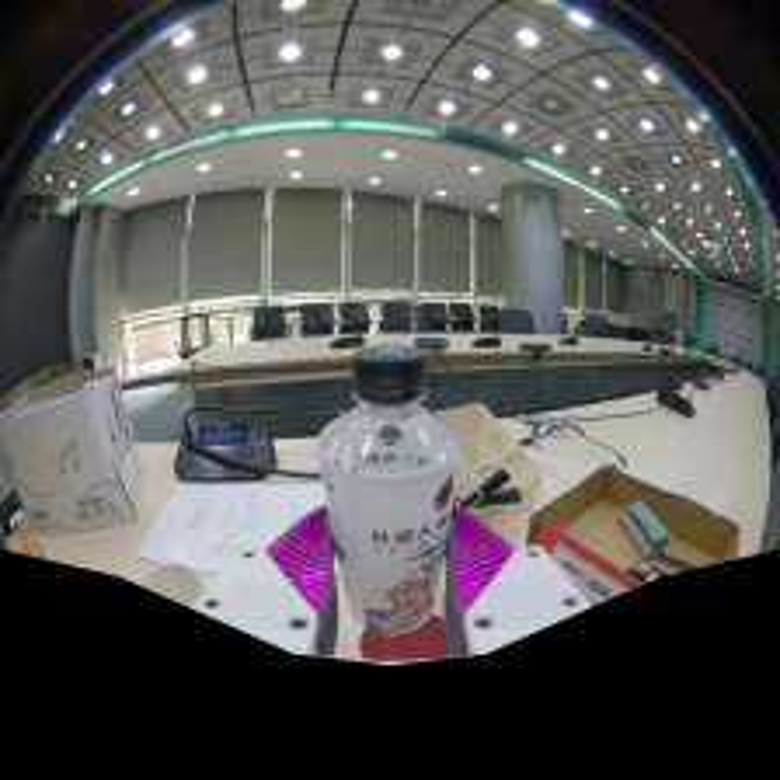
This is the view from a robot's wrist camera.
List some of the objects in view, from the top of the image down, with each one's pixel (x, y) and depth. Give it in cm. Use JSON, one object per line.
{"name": "black office chair", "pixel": [353, 315], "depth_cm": 496.5}
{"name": "black office chair", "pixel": [315, 315], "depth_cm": 459.0}
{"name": "black office chair", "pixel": [433, 315], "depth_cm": 552.1}
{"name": "black office chair", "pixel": [461, 315], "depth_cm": 592.9}
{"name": "black office chair", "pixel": [489, 315], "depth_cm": 613.9}
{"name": "black office chair", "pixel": [395, 318], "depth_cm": 508.2}
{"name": "black office chair", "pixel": [513, 322], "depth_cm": 338.4}
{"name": "black office chair", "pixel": [269, 322], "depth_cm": 419.1}
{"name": "black office chair", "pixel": [590, 325], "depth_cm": 334.7}
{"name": "white paper sheet", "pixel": [200, 527], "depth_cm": 34.1}

